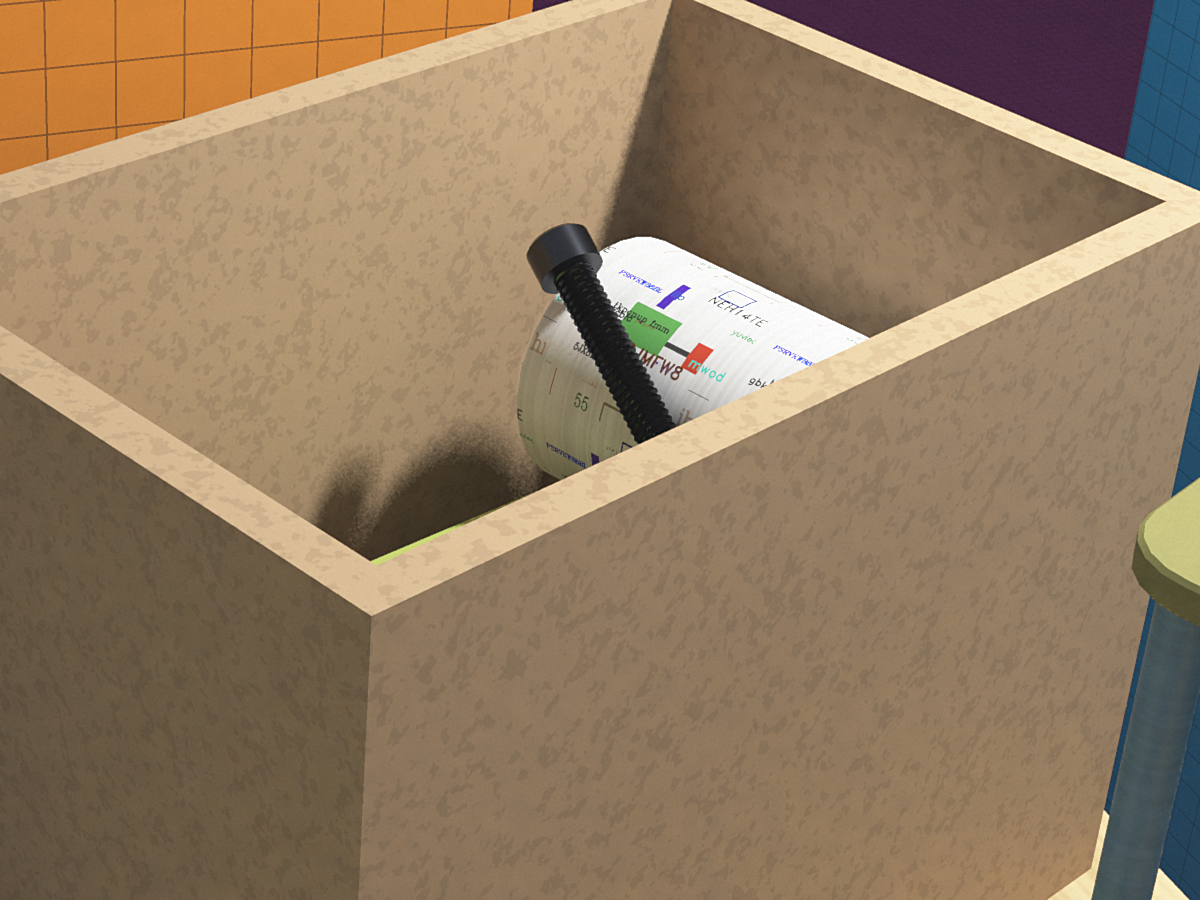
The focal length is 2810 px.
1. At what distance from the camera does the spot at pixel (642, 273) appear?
783 mm
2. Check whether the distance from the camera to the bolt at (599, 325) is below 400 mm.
nope
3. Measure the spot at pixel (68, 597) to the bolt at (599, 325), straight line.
195 mm
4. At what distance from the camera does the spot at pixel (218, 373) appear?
755 mm
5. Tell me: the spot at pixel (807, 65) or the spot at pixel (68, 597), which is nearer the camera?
the spot at pixel (68, 597)
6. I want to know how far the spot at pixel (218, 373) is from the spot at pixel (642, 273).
121 mm
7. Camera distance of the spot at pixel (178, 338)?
738 mm
